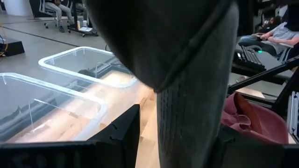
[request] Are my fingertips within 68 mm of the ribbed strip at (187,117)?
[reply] yes
